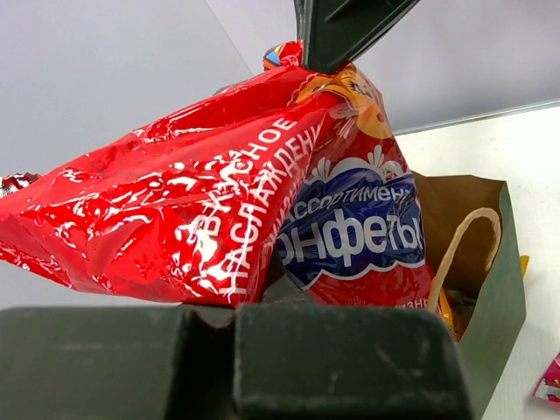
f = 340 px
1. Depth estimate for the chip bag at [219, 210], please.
0.090 meters
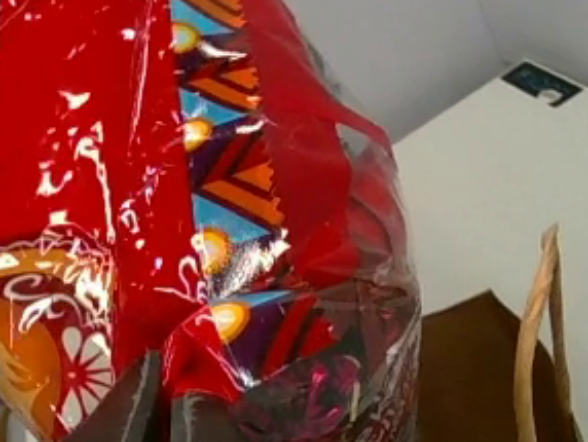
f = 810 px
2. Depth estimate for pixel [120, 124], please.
0.167 meters
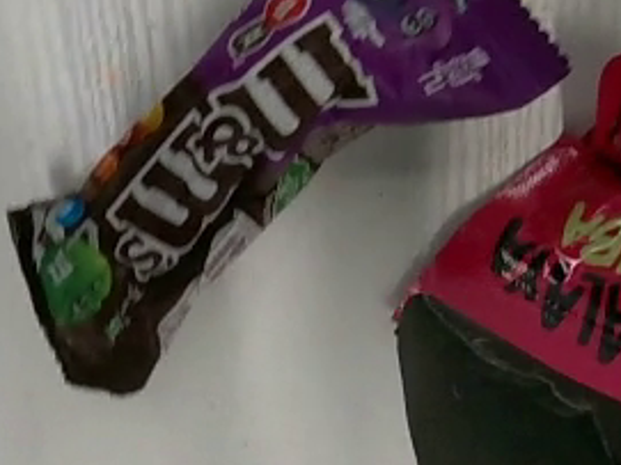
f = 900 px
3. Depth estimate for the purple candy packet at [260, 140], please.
0.185 meters
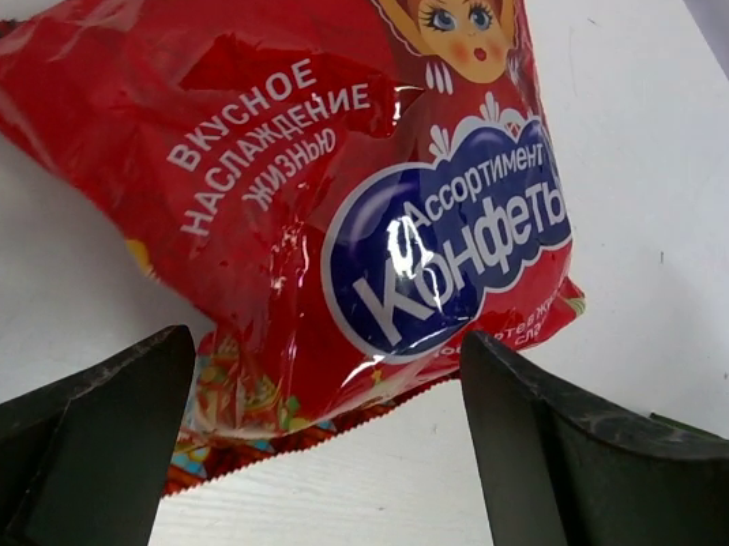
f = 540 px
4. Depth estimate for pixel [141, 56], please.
0.134 meters
